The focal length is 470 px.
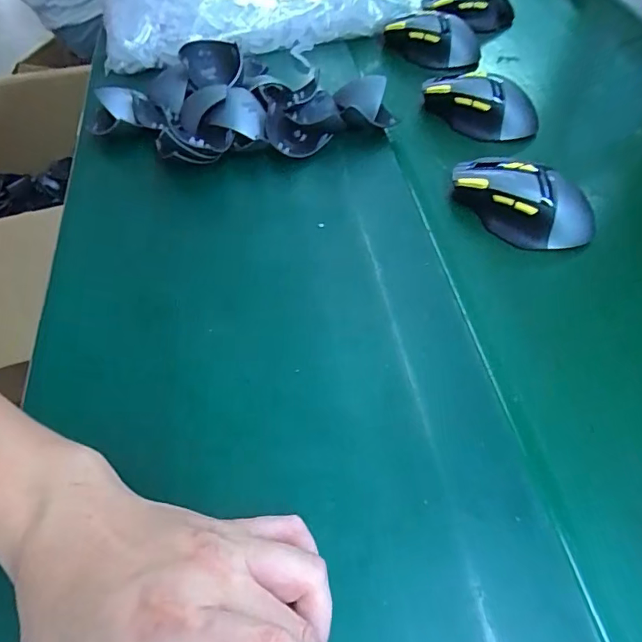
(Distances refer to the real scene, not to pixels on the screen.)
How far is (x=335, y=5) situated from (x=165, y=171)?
0.30m

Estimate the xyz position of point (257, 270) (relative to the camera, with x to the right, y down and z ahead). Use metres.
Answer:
(-0.049, -0.039, 0.361)

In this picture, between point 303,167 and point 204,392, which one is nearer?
point 204,392

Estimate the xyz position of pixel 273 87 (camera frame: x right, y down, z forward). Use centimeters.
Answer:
(-4.7, -22.8, 45.8)

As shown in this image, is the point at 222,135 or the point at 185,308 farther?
the point at 222,135

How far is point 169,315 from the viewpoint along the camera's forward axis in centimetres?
34.1

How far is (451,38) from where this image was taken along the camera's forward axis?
20.91 inches

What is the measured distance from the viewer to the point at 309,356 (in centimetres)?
31.7

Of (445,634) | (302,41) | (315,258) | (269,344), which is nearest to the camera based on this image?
(445,634)

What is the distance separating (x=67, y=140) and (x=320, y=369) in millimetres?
762

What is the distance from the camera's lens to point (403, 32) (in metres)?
0.54

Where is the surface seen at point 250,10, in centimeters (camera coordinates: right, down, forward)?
(-7.9, -34.5, 52.0)

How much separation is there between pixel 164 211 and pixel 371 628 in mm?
349

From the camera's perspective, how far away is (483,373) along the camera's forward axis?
313mm

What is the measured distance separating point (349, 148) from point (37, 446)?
0.34m

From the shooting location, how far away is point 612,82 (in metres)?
0.66

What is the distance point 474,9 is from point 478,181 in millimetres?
358

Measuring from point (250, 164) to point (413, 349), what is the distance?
22.9 centimetres

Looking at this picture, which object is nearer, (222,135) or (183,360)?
(183,360)

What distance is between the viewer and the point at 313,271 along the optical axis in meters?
0.36

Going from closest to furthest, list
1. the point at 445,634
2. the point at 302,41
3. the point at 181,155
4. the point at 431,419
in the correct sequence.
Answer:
1. the point at 445,634
2. the point at 431,419
3. the point at 181,155
4. the point at 302,41

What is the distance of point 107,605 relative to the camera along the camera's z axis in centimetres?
17.8

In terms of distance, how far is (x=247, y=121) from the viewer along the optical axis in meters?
0.43
